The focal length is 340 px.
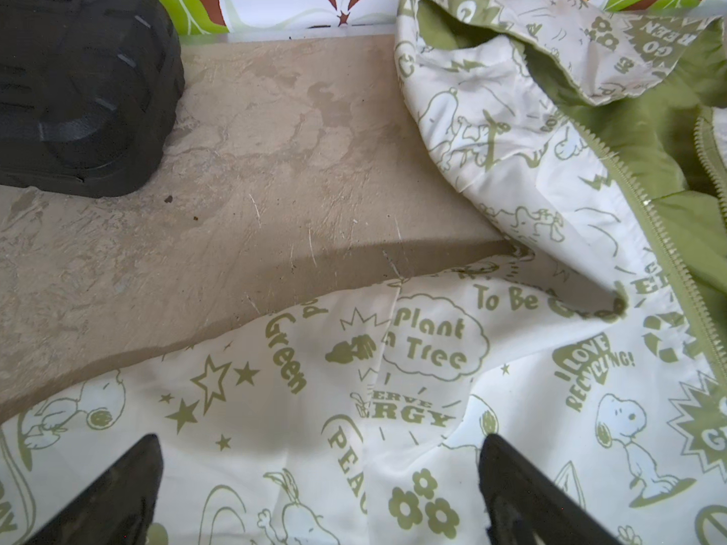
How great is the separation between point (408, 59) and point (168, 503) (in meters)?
0.255

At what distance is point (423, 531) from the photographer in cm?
16.3

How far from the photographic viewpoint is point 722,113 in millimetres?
288

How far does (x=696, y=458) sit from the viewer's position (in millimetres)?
201

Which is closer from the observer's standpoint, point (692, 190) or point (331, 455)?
point (331, 455)

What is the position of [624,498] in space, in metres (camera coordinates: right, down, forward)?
(0.130, 0.107, 0.193)

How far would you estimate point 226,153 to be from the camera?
244mm

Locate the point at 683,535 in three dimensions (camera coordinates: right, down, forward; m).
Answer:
(0.156, 0.121, 0.193)

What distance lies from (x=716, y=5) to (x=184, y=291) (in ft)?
1.968

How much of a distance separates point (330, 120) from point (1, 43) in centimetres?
21.0

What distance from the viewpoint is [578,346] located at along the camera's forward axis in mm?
196

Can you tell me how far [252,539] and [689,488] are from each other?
0.718 ft

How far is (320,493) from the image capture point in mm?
149

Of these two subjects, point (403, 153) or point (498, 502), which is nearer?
point (498, 502)

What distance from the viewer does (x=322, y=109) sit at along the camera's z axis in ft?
0.885

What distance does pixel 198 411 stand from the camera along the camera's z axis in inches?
6.23

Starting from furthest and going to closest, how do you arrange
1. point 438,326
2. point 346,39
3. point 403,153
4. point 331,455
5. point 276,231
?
point 346,39 → point 403,153 → point 276,231 → point 438,326 → point 331,455

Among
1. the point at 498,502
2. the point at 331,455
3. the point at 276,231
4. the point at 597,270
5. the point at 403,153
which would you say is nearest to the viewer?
the point at 498,502

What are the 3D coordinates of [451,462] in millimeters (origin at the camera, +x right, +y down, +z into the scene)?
(41, 86, 175)

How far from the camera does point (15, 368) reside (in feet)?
0.575

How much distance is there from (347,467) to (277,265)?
0.396ft

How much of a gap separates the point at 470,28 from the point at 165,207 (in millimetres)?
238

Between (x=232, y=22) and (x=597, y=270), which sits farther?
(x=232, y=22)
